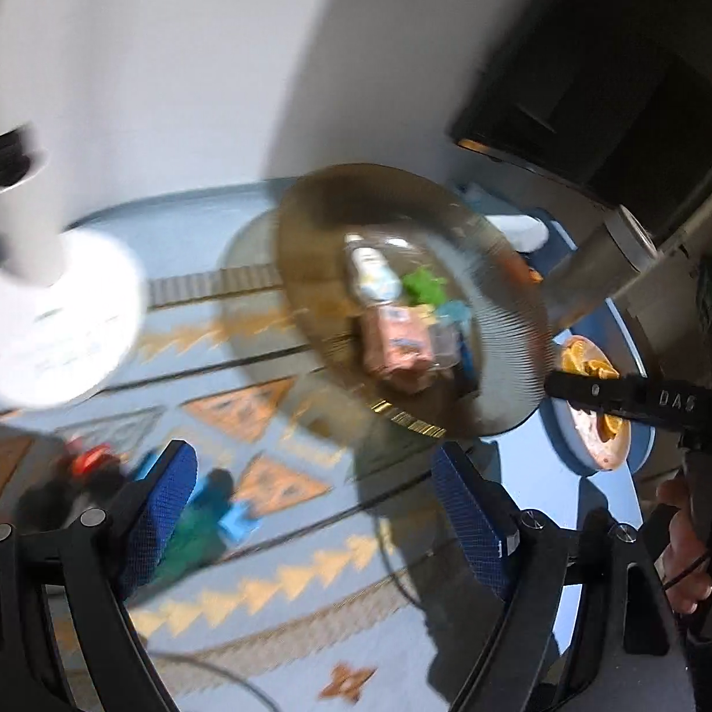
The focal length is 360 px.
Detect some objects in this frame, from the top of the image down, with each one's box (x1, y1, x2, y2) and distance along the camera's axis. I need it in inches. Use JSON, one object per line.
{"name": "blue tray", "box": [463, 185, 655, 474], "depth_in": 15.0}
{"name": "green toy", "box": [401, 266, 448, 308], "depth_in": 13.1}
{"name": "red toy", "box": [70, 444, 117, 478], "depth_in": 7.1}
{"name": "green toy", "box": [151, 503, 227, 592], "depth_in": 7.3}

